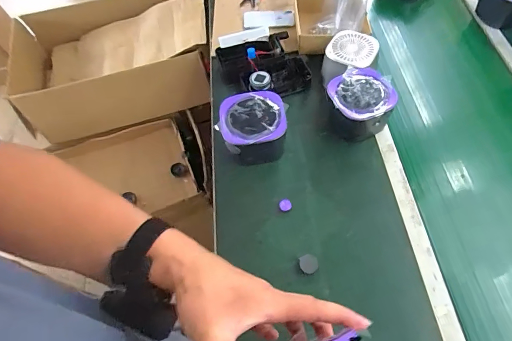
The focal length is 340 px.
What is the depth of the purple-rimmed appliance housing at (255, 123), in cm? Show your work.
Opposite edges: (251, 92), (251, 164)
Physical size ~ 16.7 cm
Size in pixels = 164 - 92 = 72 px
Distance = focal length * physical size / size in pixels = 340 * 16.7 / 72 = 78.9 cm
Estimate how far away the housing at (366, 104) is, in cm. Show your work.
Opposite edges: (360, 68), (360, 140)
Physical size ~ 17.7 cm
Size in pixels = 140 - 68 = 72 px
Distance = focal length * physical size / size in pixels = 340 * 17.7 / 72 = 83.6 cm
